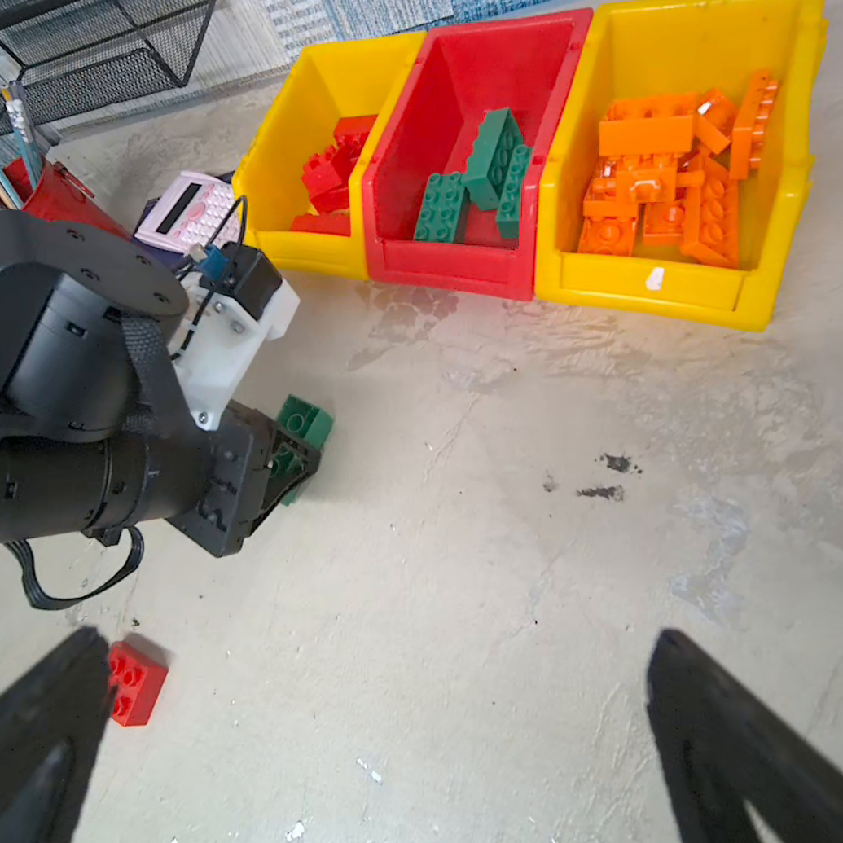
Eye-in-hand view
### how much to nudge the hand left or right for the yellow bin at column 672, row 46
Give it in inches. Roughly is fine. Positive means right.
7

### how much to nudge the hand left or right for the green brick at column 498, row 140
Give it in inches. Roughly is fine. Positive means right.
4

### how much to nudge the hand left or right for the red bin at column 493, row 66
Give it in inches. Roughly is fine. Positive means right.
4

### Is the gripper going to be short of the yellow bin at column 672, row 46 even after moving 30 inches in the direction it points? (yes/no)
no

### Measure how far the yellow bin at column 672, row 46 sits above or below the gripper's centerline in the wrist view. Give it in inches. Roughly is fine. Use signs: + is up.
4

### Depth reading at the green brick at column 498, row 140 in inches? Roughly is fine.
16

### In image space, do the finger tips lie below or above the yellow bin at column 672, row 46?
below

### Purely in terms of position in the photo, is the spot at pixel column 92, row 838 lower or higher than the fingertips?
lower

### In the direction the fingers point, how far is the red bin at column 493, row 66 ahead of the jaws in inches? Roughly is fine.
16

